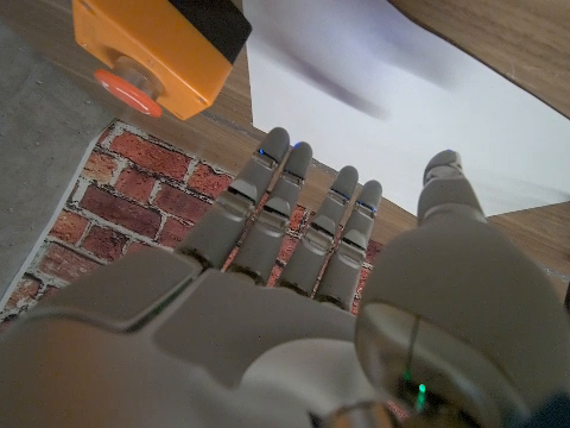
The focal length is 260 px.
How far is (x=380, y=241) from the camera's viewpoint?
1.886 ft

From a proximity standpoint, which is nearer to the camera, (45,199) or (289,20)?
(289,20)

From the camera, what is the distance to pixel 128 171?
64.9 centimetres

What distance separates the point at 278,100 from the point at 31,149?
1.700 ft

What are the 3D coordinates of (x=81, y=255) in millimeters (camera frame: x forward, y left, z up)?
(614, 430, -82)

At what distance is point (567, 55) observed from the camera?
115 mm

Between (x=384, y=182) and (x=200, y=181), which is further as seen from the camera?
(x=200, y=181)

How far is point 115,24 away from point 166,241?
0.514 metres

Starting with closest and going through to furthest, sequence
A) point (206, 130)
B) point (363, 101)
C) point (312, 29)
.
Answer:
point (312, 29)
point (363, 101)
point (206, 130)

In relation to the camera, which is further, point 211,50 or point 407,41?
point 211,50

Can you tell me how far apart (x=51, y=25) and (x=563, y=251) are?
2.145 ft

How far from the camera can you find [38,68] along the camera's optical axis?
1.603 ft

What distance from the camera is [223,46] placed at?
18.8 cm

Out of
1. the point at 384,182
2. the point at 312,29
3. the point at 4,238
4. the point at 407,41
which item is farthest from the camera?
the point at 4,238

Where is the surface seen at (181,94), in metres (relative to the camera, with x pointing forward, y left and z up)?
(0.194, 0.071, 0.077)

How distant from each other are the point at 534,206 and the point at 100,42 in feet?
1.186

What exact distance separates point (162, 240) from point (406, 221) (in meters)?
0.517

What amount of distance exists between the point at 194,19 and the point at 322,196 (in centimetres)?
34.1

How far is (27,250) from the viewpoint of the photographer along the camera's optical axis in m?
0.604

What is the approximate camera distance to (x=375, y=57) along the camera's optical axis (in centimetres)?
17.0

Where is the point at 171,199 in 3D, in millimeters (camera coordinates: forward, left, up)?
(637, 255, 31)

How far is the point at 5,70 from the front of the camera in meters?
0.453

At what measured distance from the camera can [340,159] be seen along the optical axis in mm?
321
